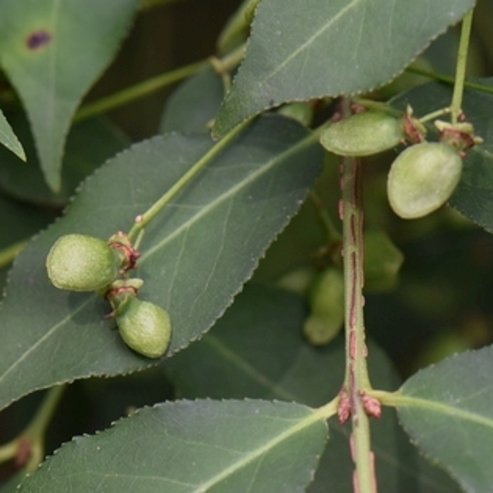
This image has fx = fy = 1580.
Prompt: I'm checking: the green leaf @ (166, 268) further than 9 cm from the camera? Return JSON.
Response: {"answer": true}

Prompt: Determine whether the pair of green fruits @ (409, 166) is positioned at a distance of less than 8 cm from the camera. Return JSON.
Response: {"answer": false}

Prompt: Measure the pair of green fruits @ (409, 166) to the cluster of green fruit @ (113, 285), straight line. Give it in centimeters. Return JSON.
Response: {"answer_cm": 3.6}

